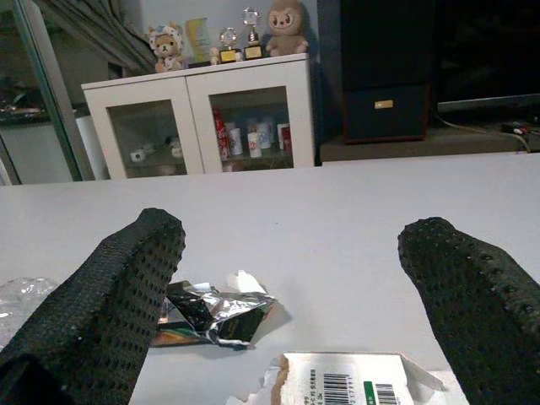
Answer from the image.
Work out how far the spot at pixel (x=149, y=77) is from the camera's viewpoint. About 1.003 meters
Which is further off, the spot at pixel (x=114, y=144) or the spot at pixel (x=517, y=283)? The spot at pixel (x=114, y=144)
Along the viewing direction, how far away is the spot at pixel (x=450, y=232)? About 0.084 meters
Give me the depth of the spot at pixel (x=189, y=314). About 0.218 meters
